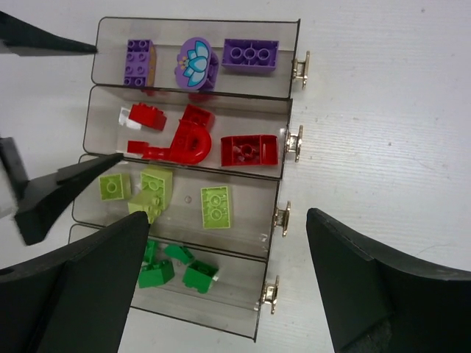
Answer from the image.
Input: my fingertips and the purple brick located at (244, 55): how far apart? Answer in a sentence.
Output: Distance from the claw tips to the purple brick located at (244, 55) is estimated at 0.242 m.
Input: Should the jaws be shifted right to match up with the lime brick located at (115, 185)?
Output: Nope.
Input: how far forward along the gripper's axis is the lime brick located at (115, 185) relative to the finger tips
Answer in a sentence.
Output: Moving straight along its axis, the tool tip reaches the level of the lime brick located at (115, 185) after 0.144 m.
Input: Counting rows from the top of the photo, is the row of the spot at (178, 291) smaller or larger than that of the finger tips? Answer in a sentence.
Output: The row number is larger for the spot at (178, 291).
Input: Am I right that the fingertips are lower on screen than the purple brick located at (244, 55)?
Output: Yep.
